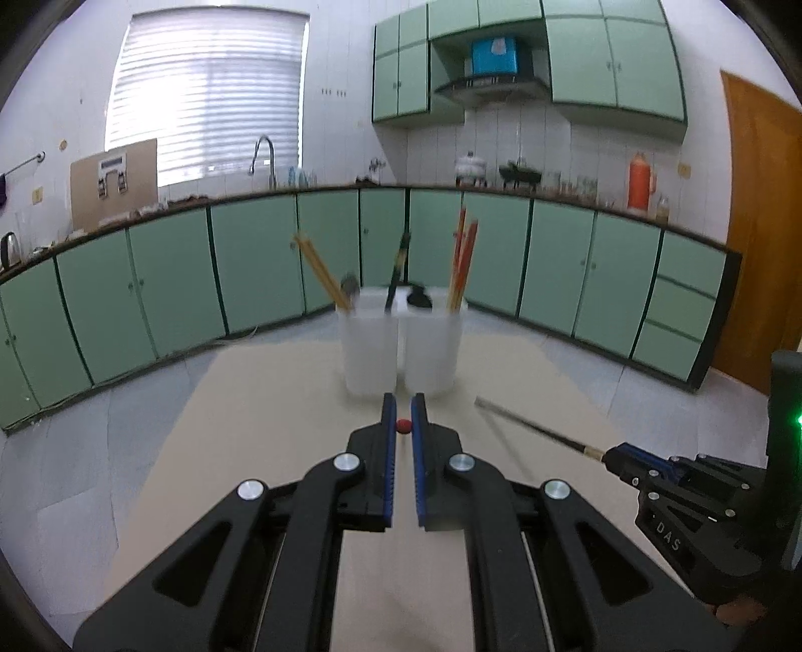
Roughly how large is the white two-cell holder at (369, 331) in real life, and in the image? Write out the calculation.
Actual size ≈ 13.9 cm
Opposite edges: (365, 288), (373, 395)
Apparent size = √((373 − 365)² + (395 − 288)²) = 107 px
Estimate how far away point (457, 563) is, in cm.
19.3
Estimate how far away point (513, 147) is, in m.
1.896
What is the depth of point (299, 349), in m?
0.496
